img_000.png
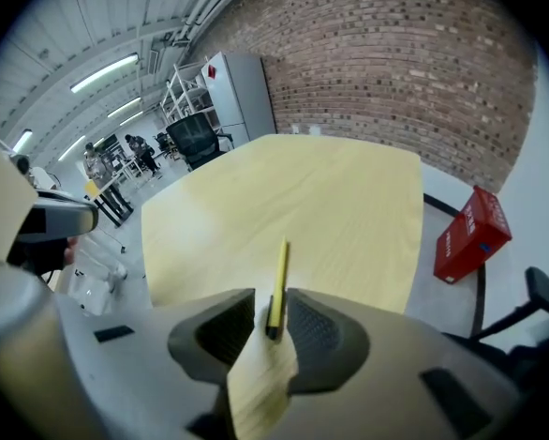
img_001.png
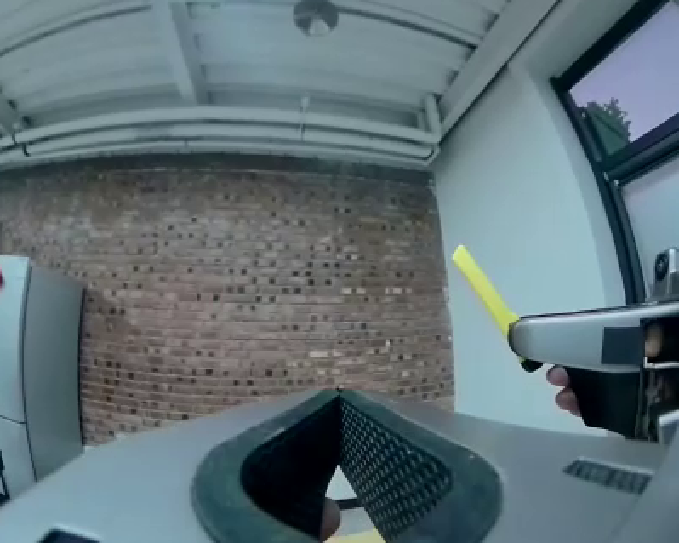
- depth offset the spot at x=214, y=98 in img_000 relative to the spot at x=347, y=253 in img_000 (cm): 118.0
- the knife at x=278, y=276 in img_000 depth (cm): 13.1
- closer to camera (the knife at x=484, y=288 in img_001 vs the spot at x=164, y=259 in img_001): knife at x=484, y=288 in img_001
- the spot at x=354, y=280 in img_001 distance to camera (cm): 171.3
